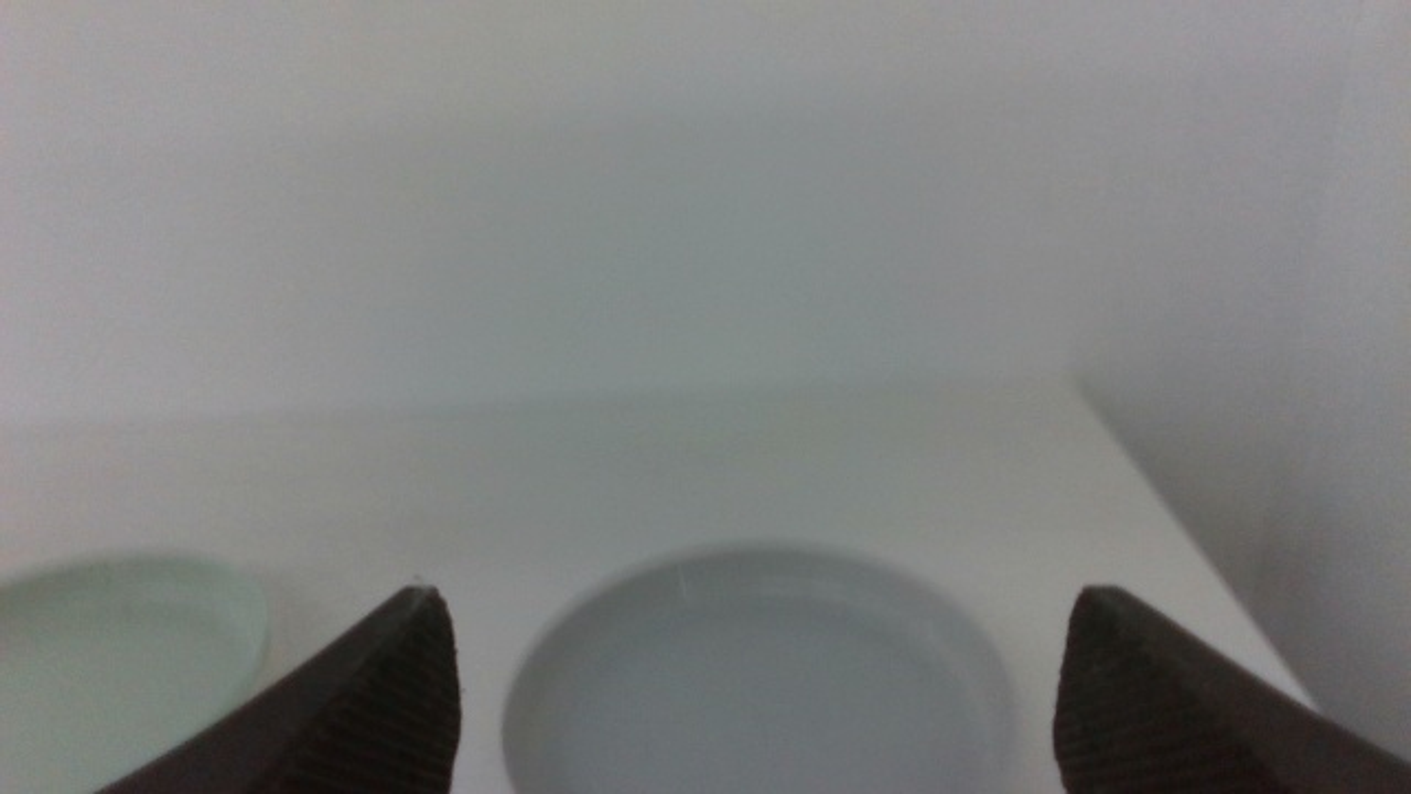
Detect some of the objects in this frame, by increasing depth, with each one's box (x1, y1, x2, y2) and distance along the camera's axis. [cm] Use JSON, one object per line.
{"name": "gray plate", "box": [503, 547, 1012, 794], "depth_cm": 40.5}
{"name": "light green plate", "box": [0, 556, 269, 794], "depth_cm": 43.1}

